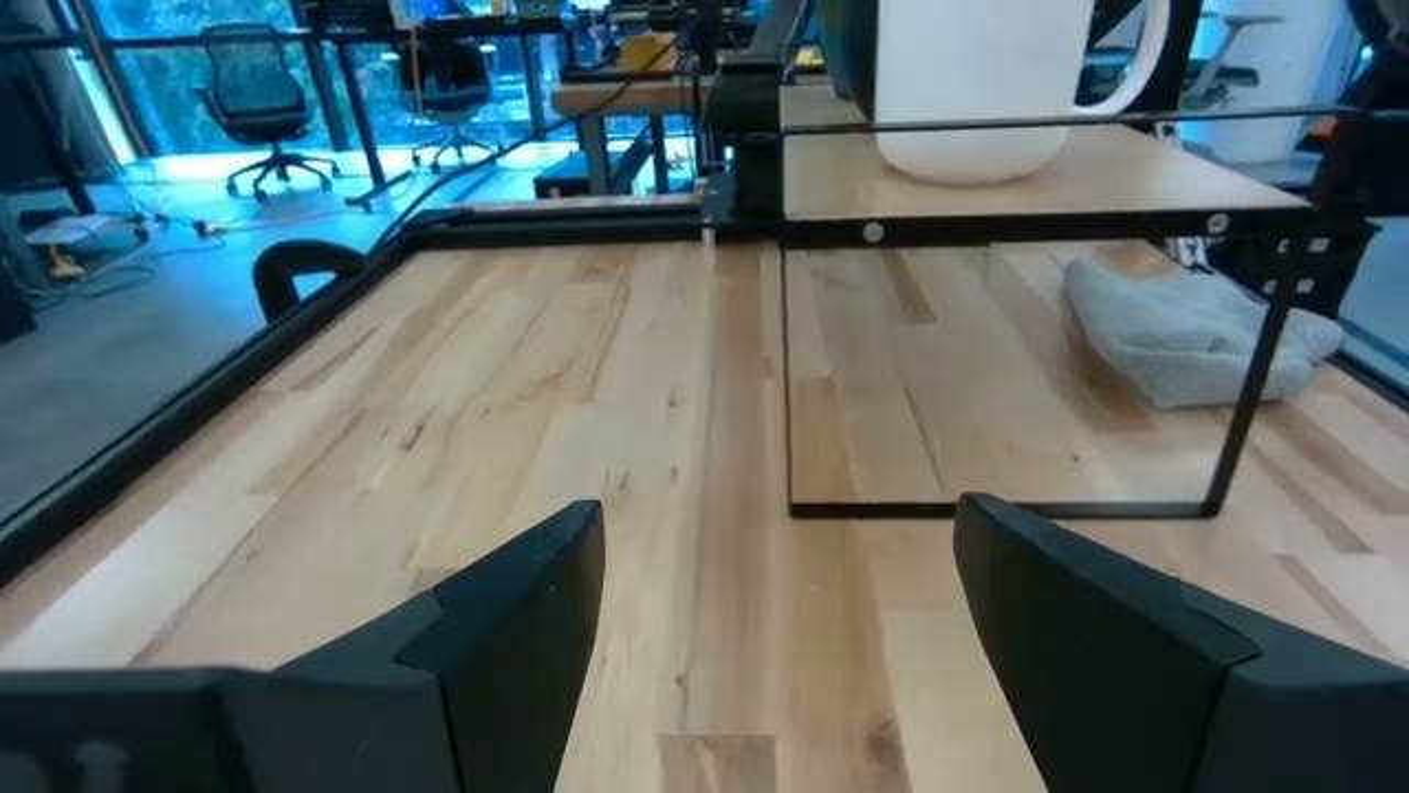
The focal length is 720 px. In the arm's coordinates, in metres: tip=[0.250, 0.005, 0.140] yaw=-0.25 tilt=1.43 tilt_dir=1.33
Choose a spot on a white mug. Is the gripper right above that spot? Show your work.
White mug: at (980, 58)
Going straight down, the gripper lands: below the picture
Gap right in the picture ≈ 0.100 m
Gap up in the picture ≈ 0.233 m
Picture right, in the arm's axes = (cos(yaw), sin(yaw)) = (cos(-0.25), sin(-0.25)) = (0.969, -0.247)
Picture up, in the arm's axes = (-sin(yaw), cos(yaw)) = (0.247, 0.969)
Move = gap right × picture right + gap up × picture up = 0.100 × (0.969, -0.247) + 0.233 × (0.247, 0.969) = (0.154, 0.201) m
New position = tip + move = (0.250, 0.005) + (0.154, 0.201) = (0.404, 0.206) m
Distance to move = √(0.154² + 0.201²) = 0.253 m
Lined up (within 0.02 m)? 0.253 ≥ 0.02, so no
